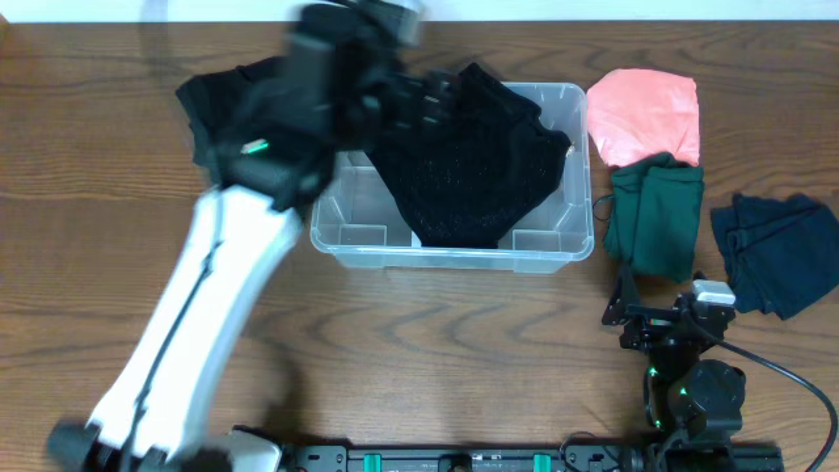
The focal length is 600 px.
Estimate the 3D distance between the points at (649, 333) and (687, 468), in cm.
15.0
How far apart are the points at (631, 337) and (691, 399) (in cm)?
12.9
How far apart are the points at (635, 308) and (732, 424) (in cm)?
16.3
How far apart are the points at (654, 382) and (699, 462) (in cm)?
9.5
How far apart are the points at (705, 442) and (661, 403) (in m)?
0.06
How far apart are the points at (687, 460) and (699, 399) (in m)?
0.09
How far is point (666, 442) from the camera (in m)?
0.64
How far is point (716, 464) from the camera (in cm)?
61.7
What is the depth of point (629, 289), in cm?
71.4
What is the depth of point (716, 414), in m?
0.57
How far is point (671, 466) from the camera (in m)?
0.62
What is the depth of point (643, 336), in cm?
70.4
